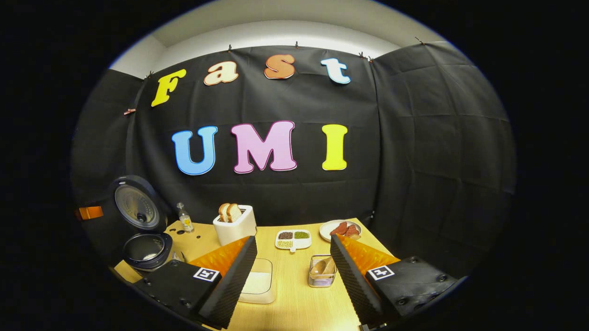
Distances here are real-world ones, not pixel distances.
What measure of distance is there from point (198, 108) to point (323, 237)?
3.444ft

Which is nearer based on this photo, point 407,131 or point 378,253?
point 378,253

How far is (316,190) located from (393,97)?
3.067 feet

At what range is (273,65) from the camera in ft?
2.577

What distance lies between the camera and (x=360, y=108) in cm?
91.6

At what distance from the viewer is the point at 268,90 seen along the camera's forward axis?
0.796 m

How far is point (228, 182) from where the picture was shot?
79.6 centimetres

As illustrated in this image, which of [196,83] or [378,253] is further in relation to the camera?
[196,83]

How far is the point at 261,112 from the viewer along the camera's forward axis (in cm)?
80.1

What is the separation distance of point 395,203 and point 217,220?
3.414 ft

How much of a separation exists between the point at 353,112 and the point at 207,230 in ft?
3.995

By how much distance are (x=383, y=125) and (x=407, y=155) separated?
312 millimetres

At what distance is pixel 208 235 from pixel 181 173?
0.453 metres

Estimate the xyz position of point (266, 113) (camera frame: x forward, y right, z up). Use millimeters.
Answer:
(807, -156, 336)

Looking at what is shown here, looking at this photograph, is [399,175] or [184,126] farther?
[399,175]

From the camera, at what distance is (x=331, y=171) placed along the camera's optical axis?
903 millimetres

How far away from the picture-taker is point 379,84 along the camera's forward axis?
2.962 ft

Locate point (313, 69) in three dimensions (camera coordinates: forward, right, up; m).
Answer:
(0.835, 0.132, 0.746)

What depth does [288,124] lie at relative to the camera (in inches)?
32.77

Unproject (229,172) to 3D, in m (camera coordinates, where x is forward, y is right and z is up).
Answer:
(0.792, -0.366, -0.040)

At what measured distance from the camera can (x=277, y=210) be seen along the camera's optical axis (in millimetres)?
859
